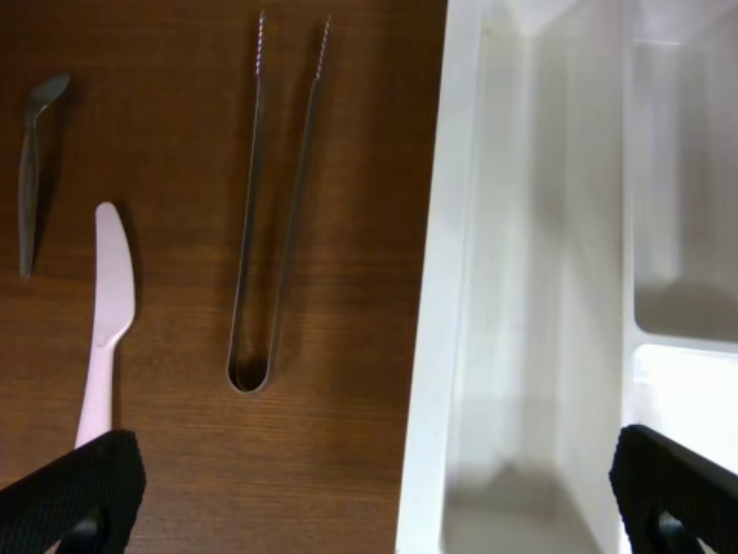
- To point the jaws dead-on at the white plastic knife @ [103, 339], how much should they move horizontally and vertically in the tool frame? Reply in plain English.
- You'd move 0.149 m left and 0.075 m down.
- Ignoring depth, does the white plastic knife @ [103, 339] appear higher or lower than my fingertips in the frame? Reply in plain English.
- The white plastic knife @ [103, 339] is higher in the frame.
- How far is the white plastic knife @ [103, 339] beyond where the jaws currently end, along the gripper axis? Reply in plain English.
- Looks like 0.155 m.
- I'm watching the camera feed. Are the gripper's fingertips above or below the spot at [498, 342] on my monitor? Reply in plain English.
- The gripper's fingertips appear below the spot at [498, 342] in the image.
